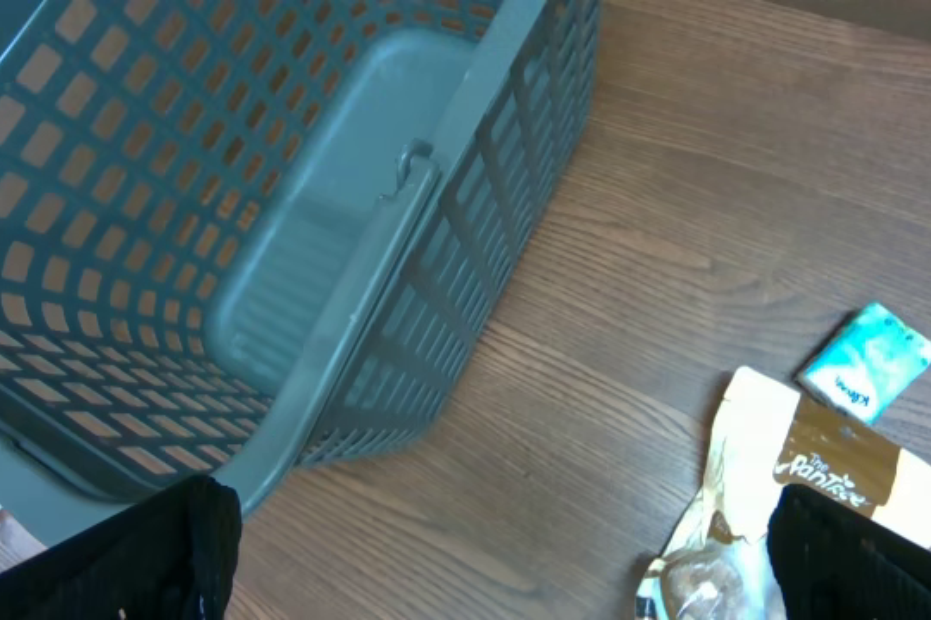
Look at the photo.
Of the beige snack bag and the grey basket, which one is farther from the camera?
The grey basket.

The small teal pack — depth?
37.7 cm.

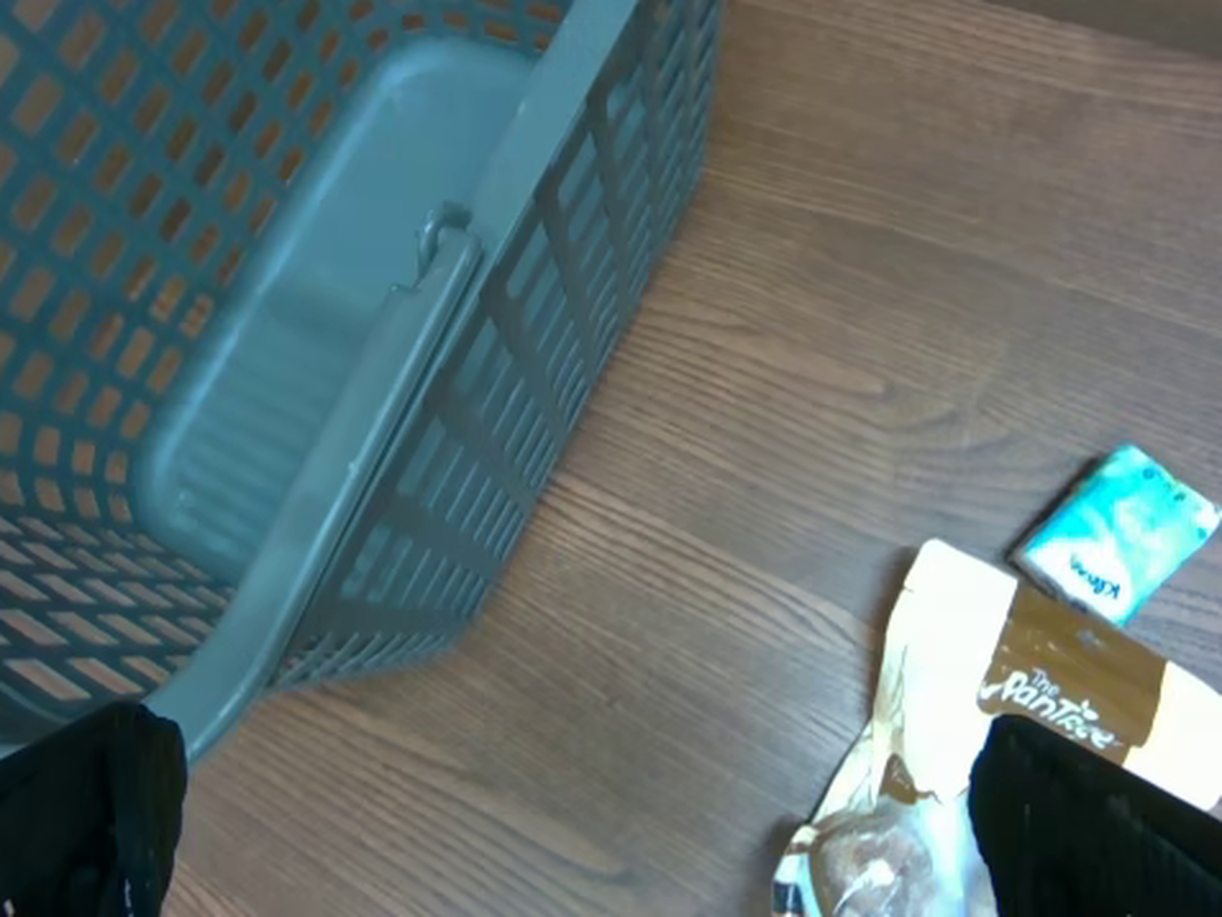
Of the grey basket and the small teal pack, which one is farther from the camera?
The grey basket.

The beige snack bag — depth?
35.9 cm.

